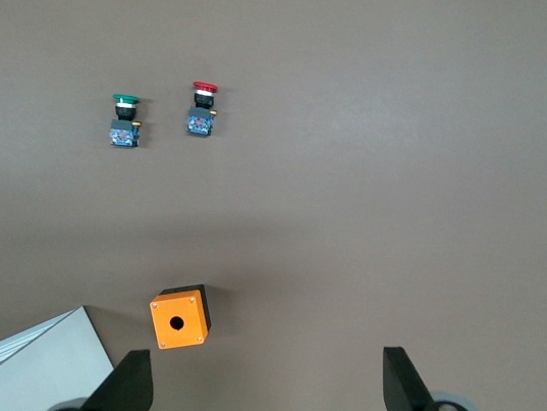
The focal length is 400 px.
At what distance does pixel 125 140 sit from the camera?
62.6cm

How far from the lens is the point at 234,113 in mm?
639

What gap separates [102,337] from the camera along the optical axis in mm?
691

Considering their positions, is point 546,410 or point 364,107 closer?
point 364,107

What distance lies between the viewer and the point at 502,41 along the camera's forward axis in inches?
23.71

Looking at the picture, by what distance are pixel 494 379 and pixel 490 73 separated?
523mm

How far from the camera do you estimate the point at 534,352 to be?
0.657m

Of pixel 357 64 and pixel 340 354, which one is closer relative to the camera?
pixel 357 64

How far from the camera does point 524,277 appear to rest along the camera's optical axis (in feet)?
2.111

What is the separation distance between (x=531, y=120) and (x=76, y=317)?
0.804 m

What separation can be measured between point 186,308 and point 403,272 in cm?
35.9

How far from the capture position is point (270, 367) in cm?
68.5

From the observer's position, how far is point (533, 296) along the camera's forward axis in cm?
64.6

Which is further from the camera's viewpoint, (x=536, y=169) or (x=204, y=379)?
(x=204, y=379)

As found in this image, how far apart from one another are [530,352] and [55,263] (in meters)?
0.833

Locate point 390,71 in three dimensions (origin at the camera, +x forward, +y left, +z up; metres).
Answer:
(0.617, -0.186, 0.212)

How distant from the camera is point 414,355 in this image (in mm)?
669

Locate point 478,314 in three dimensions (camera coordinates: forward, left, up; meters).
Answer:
(0.655, -0.353, -0.188)

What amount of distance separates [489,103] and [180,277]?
0.582 meters

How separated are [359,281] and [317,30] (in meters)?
0.413

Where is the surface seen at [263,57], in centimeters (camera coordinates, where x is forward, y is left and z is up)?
(62.6, 1.5, 23.3)
